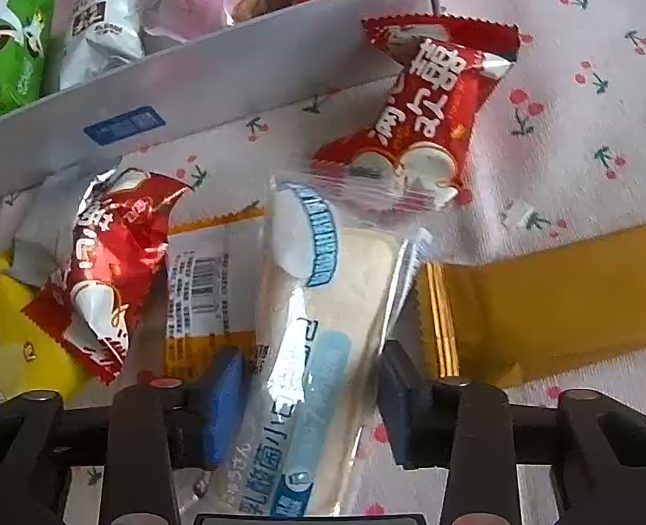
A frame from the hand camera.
- Is the gap between the camera and the spot at 540,120 smaller than 0.4 m?
(A) Yes
(B) No
- A
- Which object has the greater depth, the spot at 373,271 or the spot at 580,99?
(A) the spot at 373,271
(B) the spot at 580,99
- B
- Of the spot at 515,341 and the spot at 566,153, which has the smaller depth?
(A) the spot at 566,153
(B) the spot at 515,341
- B
- How far does the camera sit from the spot at 50,385?
(A) 0.105 m
(B) 0.281 m
(C) 0.172 m
(D) 0.460 m
- C
- Quick one: depth of the spot at 180,336?
(A) 0.369 m
(B) 0.170 m
- B
- Using depth, how far is the spot at 580,99 from the spot at 373,271?
(A) 0.104 m
(B) 0.338 m
(C) 0.188 m
- A
- Estimate the real-world distance between the spot at 515,341 and the spot at 540,120.
(A) 0.077 m
(B) 0.235 m
(C) 0.111 m
(D) 0.162 m
- A
